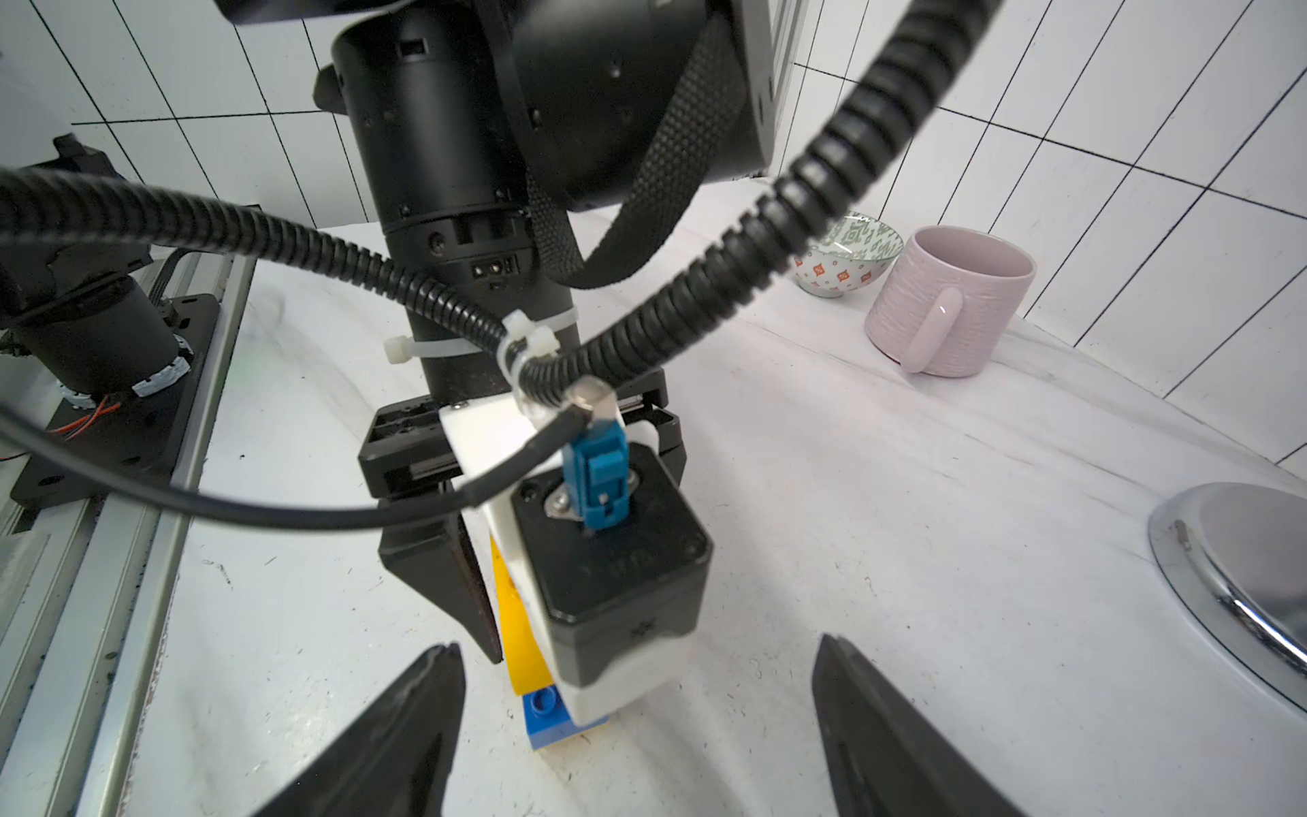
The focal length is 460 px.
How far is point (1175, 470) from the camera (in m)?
0.336
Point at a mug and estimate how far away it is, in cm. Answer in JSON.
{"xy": [960, 279], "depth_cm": 33.8}
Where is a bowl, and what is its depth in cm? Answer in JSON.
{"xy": [828, 267], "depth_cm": 42.3}
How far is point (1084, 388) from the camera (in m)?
0.396
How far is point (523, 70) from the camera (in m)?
0.101
